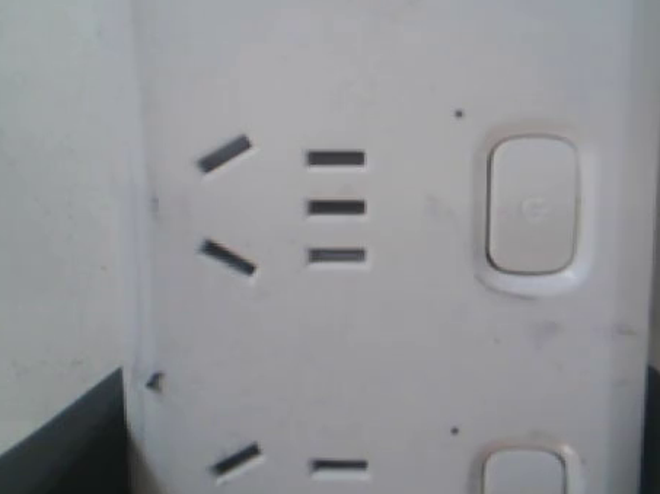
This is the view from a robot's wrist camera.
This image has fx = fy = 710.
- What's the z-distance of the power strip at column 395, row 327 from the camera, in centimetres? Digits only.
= 7.7
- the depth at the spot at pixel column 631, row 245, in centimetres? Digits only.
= 7.2
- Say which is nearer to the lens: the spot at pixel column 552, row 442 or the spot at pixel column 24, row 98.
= spot at pixel column 552, row 442
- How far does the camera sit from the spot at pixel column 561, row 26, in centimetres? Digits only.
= 6.9
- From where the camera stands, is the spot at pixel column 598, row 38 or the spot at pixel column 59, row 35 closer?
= spot at pixel column 598, row 38
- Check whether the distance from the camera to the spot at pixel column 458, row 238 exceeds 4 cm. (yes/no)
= Yes.
